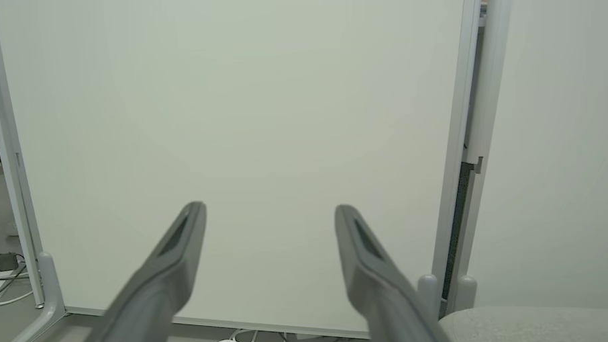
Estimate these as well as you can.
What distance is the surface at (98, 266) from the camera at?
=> About 786 mm.
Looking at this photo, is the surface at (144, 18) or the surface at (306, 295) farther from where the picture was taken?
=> The surface at (306, 295).
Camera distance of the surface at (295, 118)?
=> About 675 mm.
